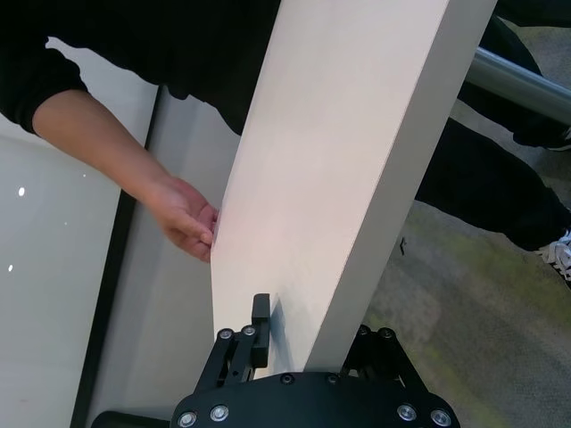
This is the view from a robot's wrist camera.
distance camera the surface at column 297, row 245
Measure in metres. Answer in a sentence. Along the camera's viewing axis, the surface at column 297, row 245 is 0.169m out.
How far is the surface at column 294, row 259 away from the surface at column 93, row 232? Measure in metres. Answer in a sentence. Measured in 3D, the distance from the surface at column 294, row 259 to the surface at column 93, row 232 is 1.220m.
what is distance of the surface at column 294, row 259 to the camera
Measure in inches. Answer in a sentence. The camera is separated from the surface at column 294, row 259 by 6.6in.
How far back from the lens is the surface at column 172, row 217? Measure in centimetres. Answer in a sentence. The distance from the camera to the surface at column 172, row 217 is 46.8cm.
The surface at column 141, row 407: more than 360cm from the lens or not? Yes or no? No.
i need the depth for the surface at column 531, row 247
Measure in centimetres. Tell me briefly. The surface at column 531, row 247 sits 76.7cm from the camera.
